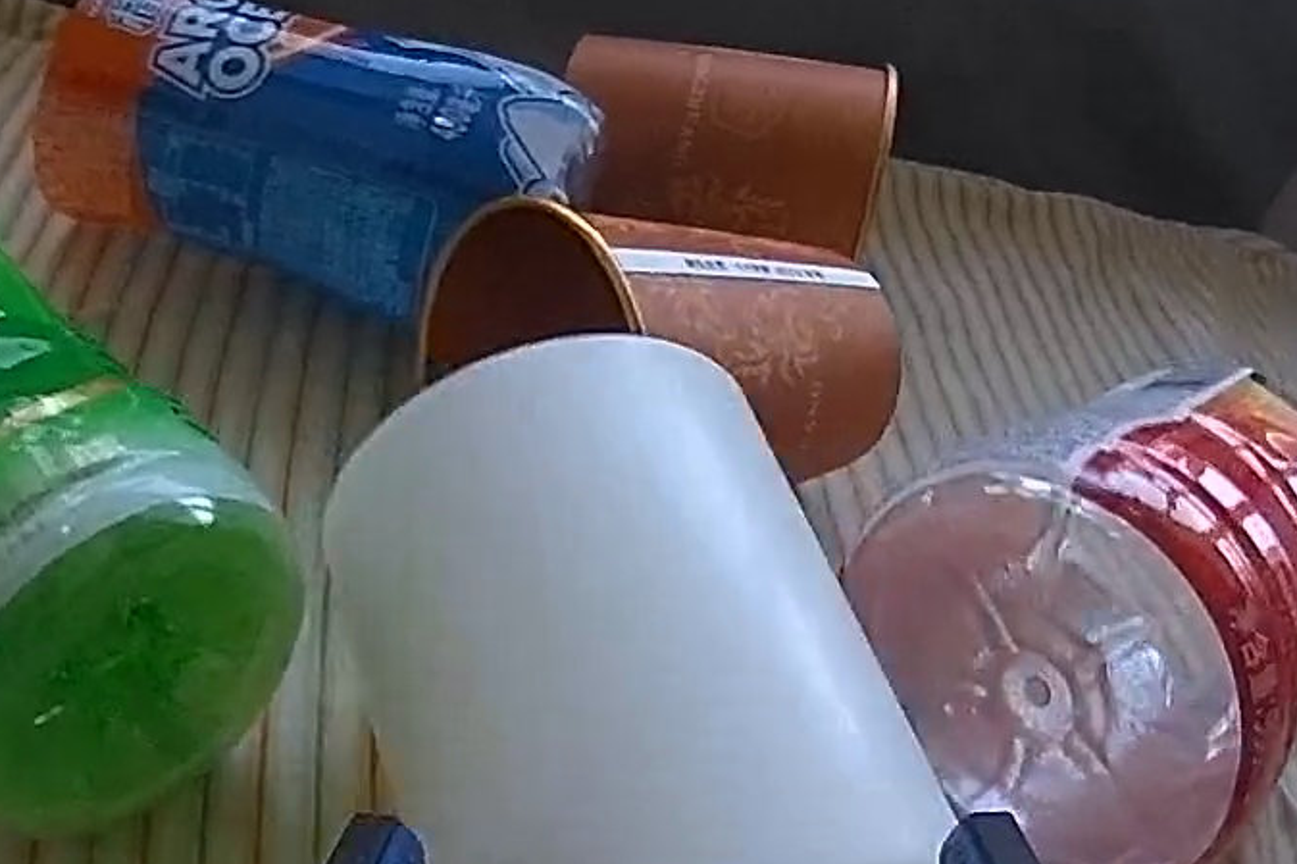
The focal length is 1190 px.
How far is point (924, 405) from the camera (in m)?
0.315
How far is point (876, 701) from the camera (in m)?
0.144
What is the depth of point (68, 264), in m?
0.251
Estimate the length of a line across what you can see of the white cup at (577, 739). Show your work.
Real span: about 6.4 cm
Endpoints: (389, 803), (866, 643)
Apparent span = sqrt((866 - 389)^2 + (803 - 643)^2) = 503 px
